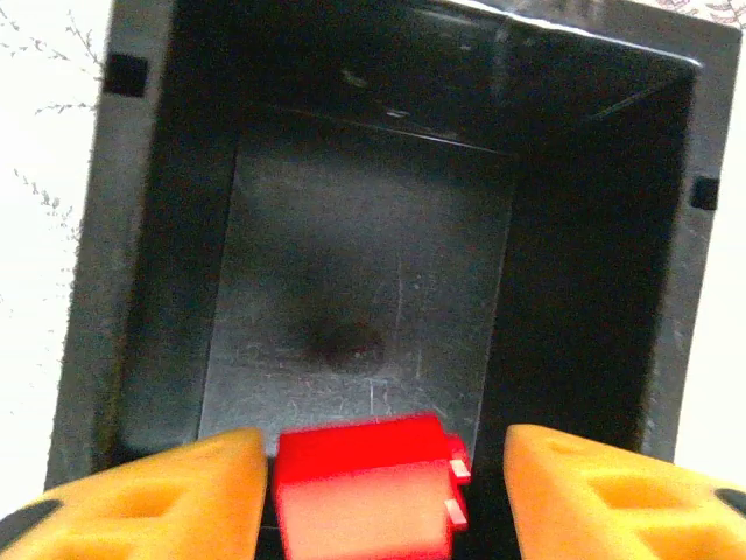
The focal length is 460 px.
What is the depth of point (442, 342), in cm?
16.1
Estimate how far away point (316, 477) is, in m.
0.090
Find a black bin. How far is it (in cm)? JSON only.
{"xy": [364, 209], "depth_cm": 15.9}
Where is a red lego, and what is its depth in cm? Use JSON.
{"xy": [366, 490], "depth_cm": 9.1}
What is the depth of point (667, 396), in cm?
9.4
